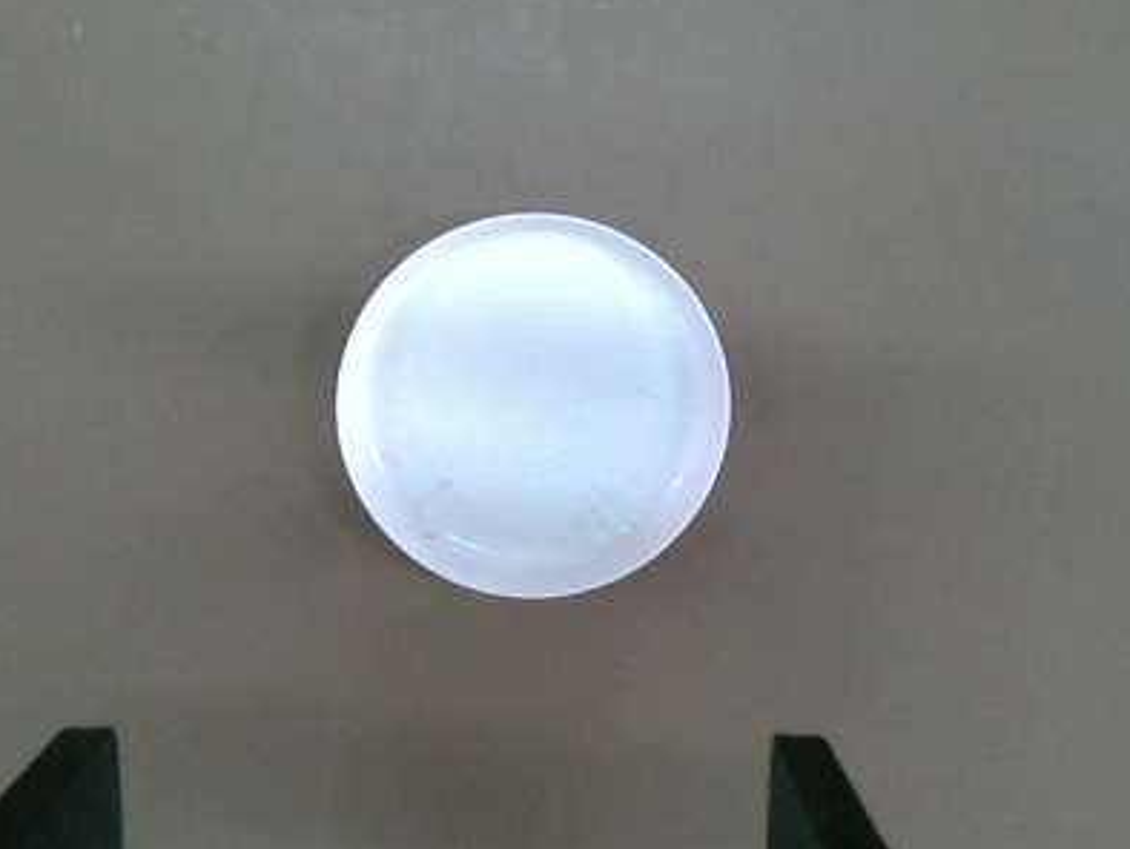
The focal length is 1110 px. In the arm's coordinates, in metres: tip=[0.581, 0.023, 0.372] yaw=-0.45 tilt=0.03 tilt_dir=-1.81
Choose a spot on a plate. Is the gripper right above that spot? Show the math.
Plate: at (532, 380)
Where the gripper would land: (493, 369)
Error right in the picture ≈ 0.018 m
Error up in the picture ≈ -0.006 m
Picture right, in the arm's axes = (cos(yaw), sin(yaw)) = (cos(-0.45), sin(-0.45)) = (0.900, -0.435)
Picture up, in the arm's axes = (-sin(yaw), cos(yaw)) = (0.435, 0.900)
Move = error right × picture right + error up × picture up = 0.018 × (0.900, -0.435) + (-0.006) × (0.435, 0.900) = (0.014, -0.013) m
Goal = tip + move = (0.581, 0.023) + (0.014, -0.013) = (0.595, 0.010) m
Length of the move = √(0.014² + (-0.013)²) = 0.019 m
Lined up (within 0.02 m)? 0.019 < 0.02, so yes
